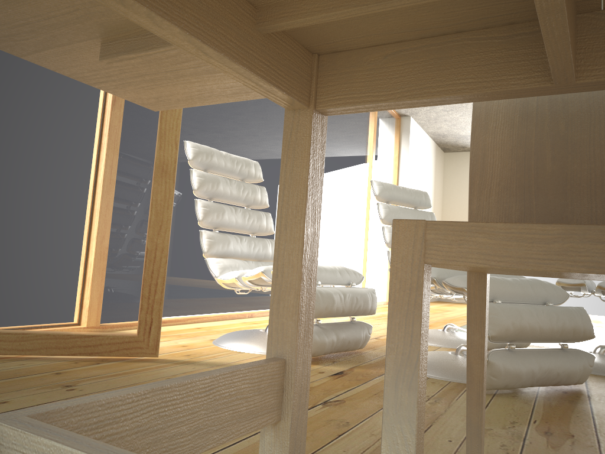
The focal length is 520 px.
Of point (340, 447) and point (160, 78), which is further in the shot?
point (340, 447)

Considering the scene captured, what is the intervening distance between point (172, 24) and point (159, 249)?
145 cm

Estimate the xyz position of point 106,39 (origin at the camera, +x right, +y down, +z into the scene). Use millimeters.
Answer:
(-321, -280, 855)

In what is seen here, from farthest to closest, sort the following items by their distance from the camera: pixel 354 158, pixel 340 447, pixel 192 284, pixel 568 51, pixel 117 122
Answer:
1. pixel 354 158
2. pixel 192 284
3. pixel 117 122
4. pixel 340 447
5. pixel 568 51

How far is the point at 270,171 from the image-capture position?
156 inches

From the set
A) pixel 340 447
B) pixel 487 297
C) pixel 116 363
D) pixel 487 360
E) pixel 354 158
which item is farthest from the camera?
pixel 354 158

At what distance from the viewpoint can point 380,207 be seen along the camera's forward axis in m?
3.29

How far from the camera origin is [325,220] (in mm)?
4873

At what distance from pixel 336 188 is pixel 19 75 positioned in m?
3.51

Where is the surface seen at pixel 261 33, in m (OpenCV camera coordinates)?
(-0.06, -0.25, 0.72)

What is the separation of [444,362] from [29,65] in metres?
1.89

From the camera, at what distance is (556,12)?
1.62ft

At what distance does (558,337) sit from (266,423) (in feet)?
4.87

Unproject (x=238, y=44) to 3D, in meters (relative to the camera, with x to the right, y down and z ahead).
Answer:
(-0.08, -0.22, 0.68)

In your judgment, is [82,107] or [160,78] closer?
[160,78]

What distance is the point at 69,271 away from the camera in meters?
1.84

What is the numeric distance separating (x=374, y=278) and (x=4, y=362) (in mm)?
4771

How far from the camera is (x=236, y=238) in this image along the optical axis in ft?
8.53

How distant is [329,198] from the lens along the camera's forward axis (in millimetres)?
4953

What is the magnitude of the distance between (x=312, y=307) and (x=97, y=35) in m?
0.56

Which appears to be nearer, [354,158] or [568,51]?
[568,51]

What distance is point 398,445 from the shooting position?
58 cm

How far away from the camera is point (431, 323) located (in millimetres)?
4253
